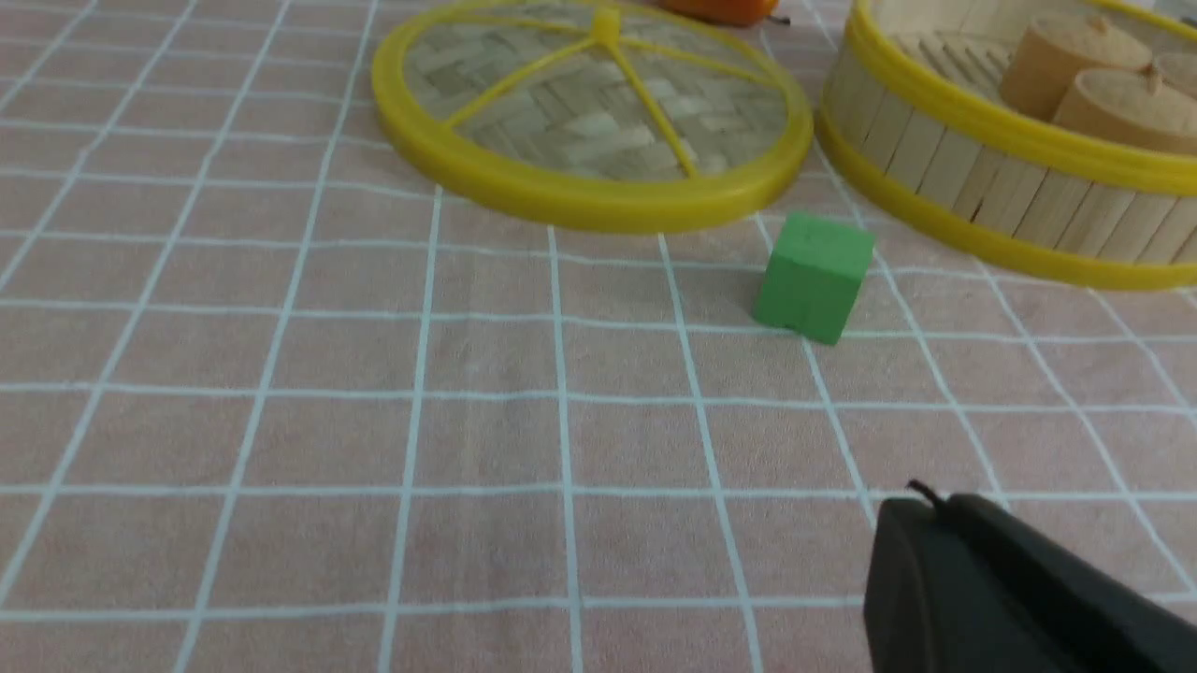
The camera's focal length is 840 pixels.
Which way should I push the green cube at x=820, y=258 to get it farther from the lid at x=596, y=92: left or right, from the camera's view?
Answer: Right
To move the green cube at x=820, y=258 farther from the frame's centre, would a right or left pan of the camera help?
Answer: Left
